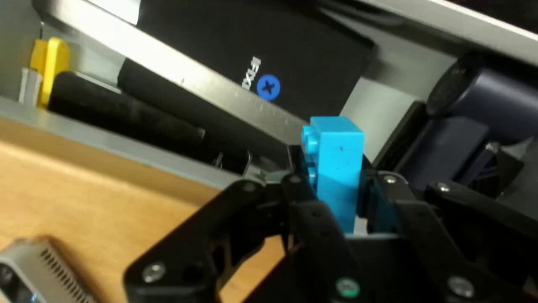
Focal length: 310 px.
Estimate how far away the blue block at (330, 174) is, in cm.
14.9
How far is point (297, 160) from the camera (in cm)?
15.0
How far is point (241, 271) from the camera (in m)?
0.199
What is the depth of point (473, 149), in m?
0.266
